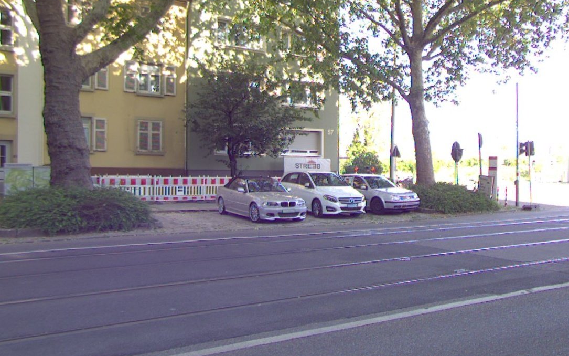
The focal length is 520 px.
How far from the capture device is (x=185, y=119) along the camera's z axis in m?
28.1

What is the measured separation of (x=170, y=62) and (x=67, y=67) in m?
13.7

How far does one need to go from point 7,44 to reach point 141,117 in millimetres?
6644

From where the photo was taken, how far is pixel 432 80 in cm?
2561

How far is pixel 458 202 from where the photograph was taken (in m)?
20.0

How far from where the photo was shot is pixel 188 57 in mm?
27904

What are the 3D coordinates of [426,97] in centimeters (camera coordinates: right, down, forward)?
(738, -402, 2637)

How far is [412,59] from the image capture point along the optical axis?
1980 centimetres

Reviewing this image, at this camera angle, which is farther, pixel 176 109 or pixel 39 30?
pixel 176 109

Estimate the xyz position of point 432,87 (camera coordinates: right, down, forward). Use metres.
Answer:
(7.58, -4.44, 25.87)

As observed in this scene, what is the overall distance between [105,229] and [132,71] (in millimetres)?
15448

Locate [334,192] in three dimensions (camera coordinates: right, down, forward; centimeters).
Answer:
(170, 47, 1739)

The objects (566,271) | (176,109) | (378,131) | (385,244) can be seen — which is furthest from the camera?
(378,131)

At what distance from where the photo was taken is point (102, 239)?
423 inches

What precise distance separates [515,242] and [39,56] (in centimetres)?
1282

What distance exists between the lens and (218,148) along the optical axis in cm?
2878

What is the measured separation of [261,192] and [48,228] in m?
6.01

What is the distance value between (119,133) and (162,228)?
14404mm

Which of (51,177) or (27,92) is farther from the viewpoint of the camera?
(27,92)

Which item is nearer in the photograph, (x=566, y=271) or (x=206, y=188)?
(x=566, y=271)

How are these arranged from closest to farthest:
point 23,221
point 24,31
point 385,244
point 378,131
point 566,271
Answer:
1. point 566,271
2. point 385,244
3. point 23,221
4. point 24,31
5. point 378,131

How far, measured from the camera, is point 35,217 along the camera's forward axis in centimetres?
1283

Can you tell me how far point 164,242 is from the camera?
33.1ft
